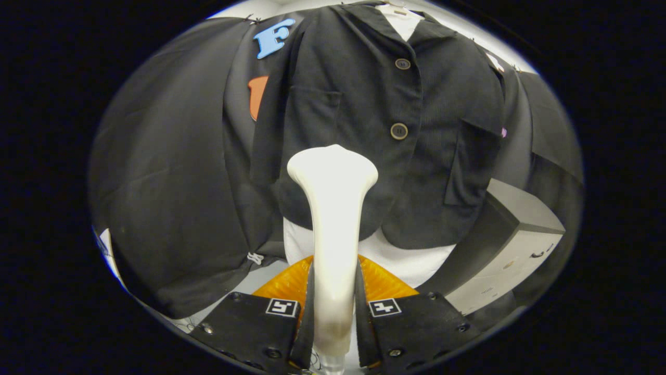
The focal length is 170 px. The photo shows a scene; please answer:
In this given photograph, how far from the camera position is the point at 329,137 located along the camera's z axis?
223mm

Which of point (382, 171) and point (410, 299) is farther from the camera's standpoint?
point (382, 171)

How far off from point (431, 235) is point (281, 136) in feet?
1.015

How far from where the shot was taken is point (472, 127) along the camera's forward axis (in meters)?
0.172

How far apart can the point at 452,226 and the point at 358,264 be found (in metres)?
0.207

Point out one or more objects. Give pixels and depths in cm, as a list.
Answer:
- soft black buttoned jacket (374, 130): 20.7 cm

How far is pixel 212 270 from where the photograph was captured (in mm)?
754

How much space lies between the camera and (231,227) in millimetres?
895

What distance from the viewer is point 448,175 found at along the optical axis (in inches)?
8.27

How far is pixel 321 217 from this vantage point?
0.418ft

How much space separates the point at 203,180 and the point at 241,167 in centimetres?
23.1

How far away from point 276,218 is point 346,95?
3.660ft

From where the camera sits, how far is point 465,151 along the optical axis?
191 mm

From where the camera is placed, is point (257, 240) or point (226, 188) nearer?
point (226, 188)

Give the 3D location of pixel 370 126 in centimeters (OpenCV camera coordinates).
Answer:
(4.4, -10.3, 20.7)

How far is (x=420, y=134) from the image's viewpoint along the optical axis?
0.641 feet

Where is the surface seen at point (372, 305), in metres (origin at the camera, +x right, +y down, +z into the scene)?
(0.017, 0.062, 0.065)

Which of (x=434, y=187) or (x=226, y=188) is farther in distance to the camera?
(x=226, y=188)
